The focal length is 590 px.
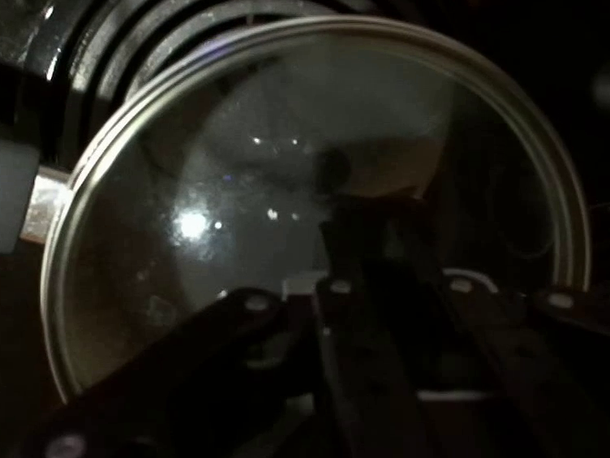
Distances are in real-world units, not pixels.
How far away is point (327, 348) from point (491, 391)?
0.028 meters

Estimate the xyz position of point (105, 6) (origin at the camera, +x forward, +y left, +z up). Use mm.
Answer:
(251, 87, 97)

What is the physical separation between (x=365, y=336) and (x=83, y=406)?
0.156ft

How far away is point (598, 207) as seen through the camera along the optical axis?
0.338 meters

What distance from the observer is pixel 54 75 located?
10.11 inches

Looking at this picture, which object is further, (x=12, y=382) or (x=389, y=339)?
(x=12, y=382)

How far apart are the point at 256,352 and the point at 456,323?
4.0cm

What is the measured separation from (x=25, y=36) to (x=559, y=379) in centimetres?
24.8

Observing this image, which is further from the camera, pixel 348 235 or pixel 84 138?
pixel 84 138

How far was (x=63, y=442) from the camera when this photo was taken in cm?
8.3

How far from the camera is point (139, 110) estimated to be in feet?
0.555

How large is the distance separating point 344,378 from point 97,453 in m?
0.037

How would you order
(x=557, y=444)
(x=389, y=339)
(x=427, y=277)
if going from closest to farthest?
1. (x=557, y=444)
2. (x=389, y=339)
3. (x=427, y=277)

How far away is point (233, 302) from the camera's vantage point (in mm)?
120

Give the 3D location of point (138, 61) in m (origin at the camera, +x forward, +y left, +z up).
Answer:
(0.258, 0.074, 0.075)

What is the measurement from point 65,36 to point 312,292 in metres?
0.190

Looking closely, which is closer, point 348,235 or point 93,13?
point 348,235

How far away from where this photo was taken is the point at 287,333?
0.122 m

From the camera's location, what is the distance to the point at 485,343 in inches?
4.20

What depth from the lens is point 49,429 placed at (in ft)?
0.281

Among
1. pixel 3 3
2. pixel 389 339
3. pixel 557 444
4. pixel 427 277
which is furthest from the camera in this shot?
pixel 3 3

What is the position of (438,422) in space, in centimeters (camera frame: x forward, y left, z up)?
(9.3, -2.0, -2.9)

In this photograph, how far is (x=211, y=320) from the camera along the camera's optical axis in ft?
0.378
